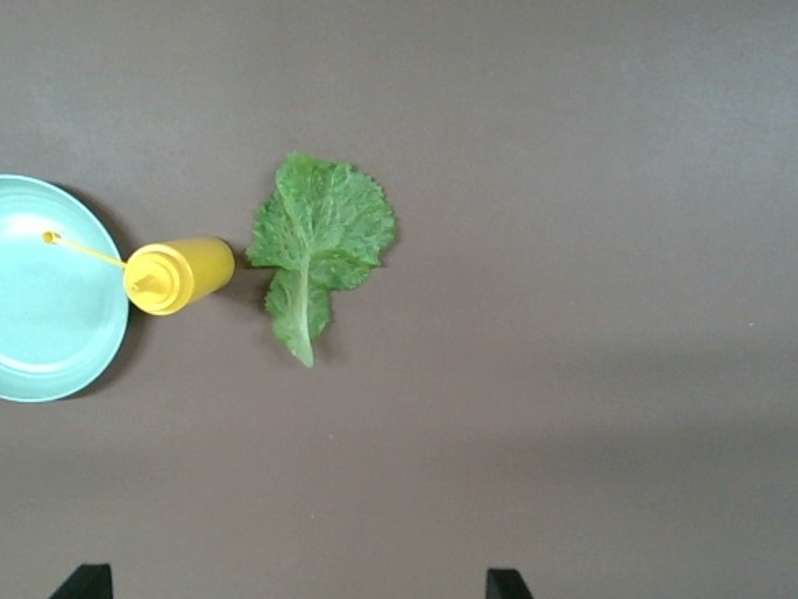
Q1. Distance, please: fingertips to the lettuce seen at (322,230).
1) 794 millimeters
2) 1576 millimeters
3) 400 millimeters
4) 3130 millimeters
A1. 3

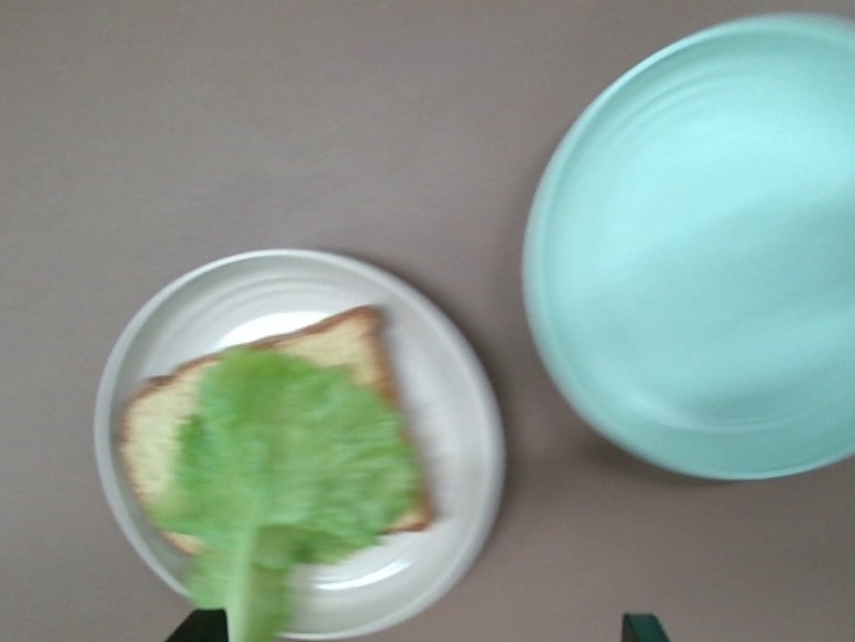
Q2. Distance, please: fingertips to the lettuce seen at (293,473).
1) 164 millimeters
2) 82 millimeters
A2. 1

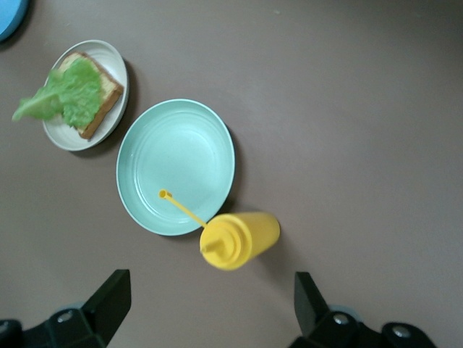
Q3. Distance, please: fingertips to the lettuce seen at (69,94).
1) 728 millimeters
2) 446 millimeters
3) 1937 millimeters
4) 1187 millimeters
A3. 2

